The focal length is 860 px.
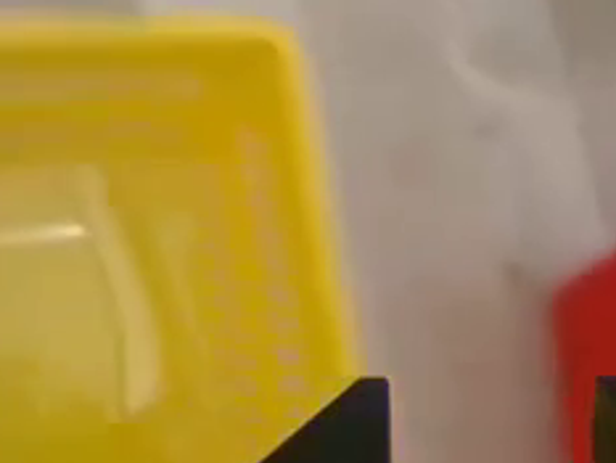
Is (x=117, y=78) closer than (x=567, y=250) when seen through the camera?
Yes

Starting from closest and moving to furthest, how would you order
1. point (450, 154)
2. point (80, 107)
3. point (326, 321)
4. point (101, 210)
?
point (326, 321) < point (80, 107) < point (101, 210) < point (450, 154)

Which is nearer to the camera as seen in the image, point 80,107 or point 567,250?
point 80,107

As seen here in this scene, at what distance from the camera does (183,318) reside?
0.726 ft

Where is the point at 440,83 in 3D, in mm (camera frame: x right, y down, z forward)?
(42, -46, 270)

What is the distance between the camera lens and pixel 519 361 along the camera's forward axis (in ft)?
0.860

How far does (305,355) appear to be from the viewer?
181 mm

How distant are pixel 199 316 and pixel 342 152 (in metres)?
0.066

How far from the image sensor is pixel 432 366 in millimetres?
250

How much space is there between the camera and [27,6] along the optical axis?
227 mm

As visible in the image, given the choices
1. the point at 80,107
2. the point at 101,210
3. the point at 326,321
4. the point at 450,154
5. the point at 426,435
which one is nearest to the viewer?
the point at 326,321

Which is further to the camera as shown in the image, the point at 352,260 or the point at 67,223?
the point at 352,260

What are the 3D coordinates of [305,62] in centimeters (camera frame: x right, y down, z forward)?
(0.0, -4.9, 25.4)

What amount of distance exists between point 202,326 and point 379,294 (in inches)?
2.18

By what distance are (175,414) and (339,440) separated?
0.138 m

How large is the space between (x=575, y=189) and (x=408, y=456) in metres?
0.107

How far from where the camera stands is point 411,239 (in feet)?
0.839

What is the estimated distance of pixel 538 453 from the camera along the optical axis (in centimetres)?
25.8

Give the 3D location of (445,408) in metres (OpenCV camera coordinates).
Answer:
(0.041, 0.052, 0.249)

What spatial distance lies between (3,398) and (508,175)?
161 millimetres

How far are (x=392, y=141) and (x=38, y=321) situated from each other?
112mm

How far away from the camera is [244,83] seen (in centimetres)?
18.5

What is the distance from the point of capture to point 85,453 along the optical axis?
206mm
